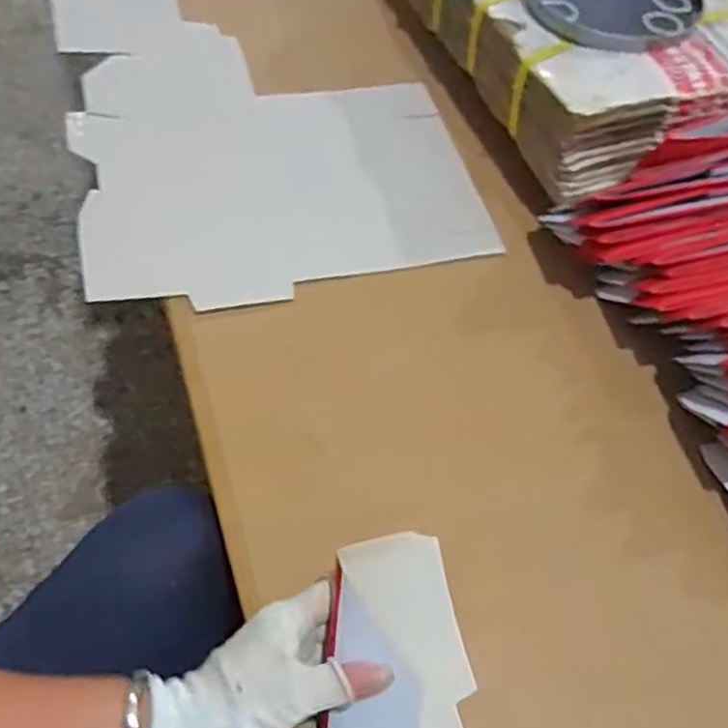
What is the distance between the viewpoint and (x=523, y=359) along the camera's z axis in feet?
2.123

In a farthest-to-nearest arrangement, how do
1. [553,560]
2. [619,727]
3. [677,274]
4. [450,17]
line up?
[450,17] > [677,274] > [553,560] > [619,727]

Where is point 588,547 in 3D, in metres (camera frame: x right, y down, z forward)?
(0.164, 0.134, 0.531)

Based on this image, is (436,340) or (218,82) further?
(218,82)

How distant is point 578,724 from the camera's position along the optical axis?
1.518 ft

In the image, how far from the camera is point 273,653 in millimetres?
413

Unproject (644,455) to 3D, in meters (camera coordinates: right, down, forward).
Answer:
(0.226, 0.074, 0.590)

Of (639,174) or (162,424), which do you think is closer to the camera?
(639,174)

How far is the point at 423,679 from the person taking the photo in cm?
45.9

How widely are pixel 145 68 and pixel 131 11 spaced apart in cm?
11.4

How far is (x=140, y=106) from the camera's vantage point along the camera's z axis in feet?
2.673

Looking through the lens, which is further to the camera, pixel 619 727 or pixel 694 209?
pixel 694 209

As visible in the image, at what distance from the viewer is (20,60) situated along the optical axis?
6.556 feet

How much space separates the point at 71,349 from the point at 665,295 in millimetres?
1235

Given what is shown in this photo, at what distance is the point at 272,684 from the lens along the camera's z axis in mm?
401

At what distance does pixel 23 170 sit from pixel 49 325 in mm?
498

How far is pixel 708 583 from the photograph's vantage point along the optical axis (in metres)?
0.515

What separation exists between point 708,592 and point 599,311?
0.267 metres

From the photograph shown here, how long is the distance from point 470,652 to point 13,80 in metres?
1.946

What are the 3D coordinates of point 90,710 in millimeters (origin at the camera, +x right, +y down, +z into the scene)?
(-142, 181, 389)

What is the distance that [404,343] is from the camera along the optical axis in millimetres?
645

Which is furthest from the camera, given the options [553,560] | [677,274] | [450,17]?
[450,17]

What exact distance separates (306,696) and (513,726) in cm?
14.9
